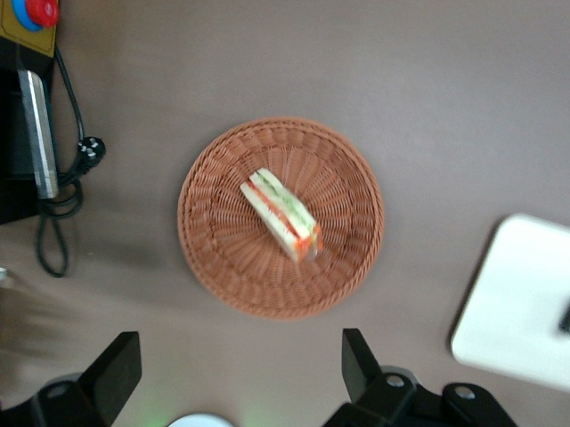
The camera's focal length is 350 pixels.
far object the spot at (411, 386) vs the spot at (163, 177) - The spot at (163, 177)
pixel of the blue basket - Not found
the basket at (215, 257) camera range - 0.528 metres
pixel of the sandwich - (280, 216)
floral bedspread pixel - Not in this picture
